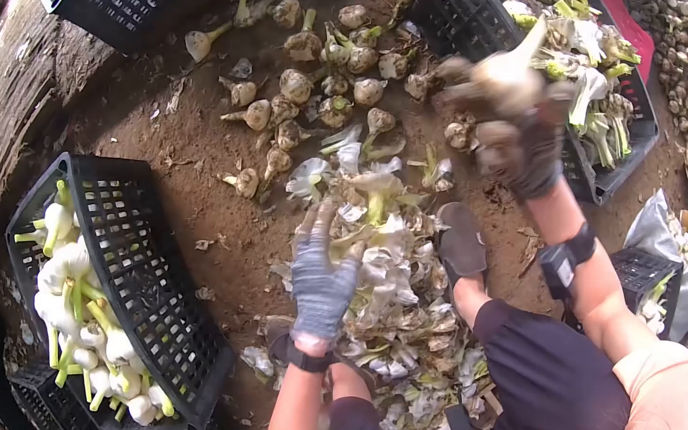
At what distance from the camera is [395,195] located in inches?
18.46

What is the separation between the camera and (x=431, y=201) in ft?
1.704

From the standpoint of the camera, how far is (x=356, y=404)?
0.410 m

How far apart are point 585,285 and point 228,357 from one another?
581 millimetres

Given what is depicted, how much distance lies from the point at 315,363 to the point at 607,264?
37.9 centimetres

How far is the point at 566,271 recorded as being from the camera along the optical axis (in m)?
0.249

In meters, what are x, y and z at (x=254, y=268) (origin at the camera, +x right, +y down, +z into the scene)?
(-0.165, 0.096, 0.517)

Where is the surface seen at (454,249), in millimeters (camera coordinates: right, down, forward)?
(193, 60, 486)

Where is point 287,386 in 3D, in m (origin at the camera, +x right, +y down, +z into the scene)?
(-0.075, 0.208, 0.313)

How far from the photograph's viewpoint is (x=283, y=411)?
0.988 ft

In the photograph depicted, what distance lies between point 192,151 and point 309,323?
38.8 centimetres

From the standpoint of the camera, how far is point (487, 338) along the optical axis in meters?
0.337

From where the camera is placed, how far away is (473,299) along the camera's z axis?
1.457 ft

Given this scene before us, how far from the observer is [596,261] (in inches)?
9.74

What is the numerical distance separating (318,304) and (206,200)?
0.321 m

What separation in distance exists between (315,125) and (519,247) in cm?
48.6

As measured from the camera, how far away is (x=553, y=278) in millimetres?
253

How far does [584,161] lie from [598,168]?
109 mm
